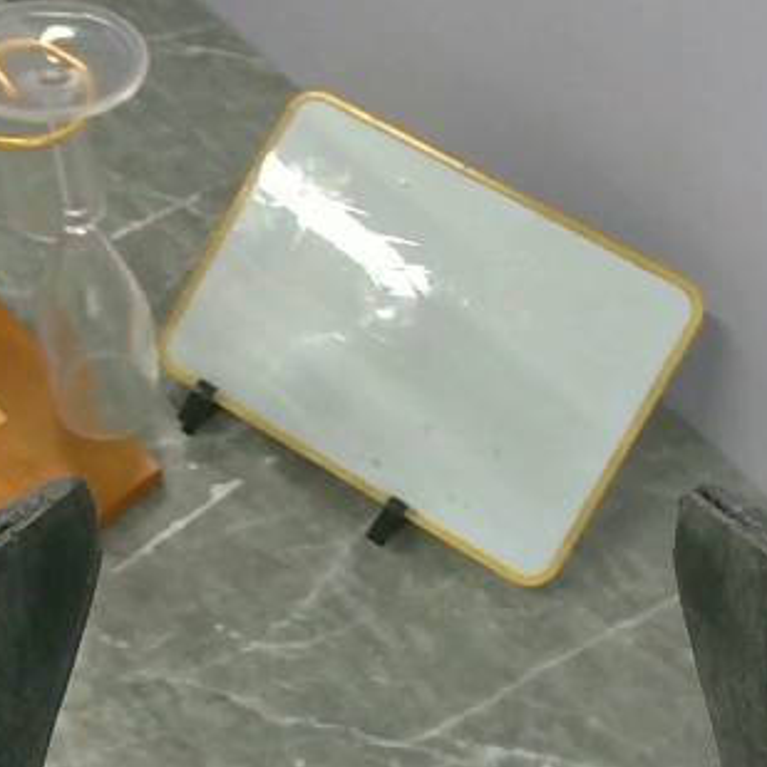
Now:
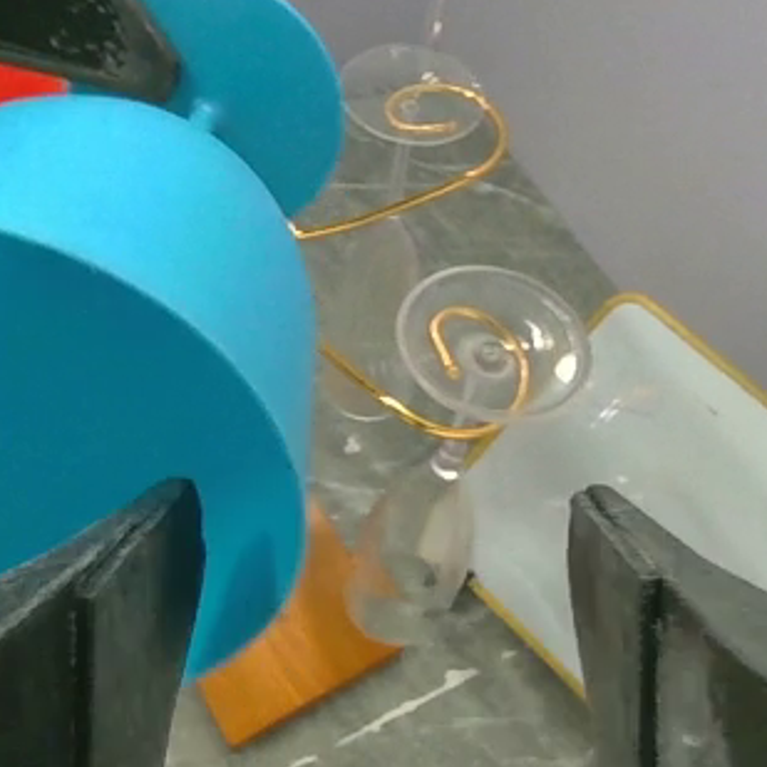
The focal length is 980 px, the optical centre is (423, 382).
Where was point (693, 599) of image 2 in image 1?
on the gripper
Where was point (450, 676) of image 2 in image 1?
[215, 490]
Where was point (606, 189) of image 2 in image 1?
[301, 22]
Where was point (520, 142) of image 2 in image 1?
[220, 1]
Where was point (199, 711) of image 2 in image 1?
out of view
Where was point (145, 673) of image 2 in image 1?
on the gripper
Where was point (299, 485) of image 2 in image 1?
moved
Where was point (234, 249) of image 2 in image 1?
out of view
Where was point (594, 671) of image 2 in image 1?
on the gripper
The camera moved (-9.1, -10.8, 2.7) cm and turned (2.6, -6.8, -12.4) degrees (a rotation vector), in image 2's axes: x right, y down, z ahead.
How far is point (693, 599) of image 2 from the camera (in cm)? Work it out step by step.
In image 1: it moves with the camera, so can't triangulate
Estimated depth ≈ 9.6 cm
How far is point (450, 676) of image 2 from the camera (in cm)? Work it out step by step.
In image 1: (215, 490)
Lens distortion: small
Corrected for the turn = (215, 490) rotated by (-2.6, 6.8, 12.4) degrees = (310, 498)
Disparity in y = 498 − 676 = -178 px
Pixels from centre = 498 − 382 = 116 px
Depth = (focal length × move down − pixels from centre × move ahead) / disparity = (980 × (-10.8) − 116 × 2.7) / (-178) = (-10584 − 313.2) / (-178) = -10897.2 / (-178) = 61.2 cm
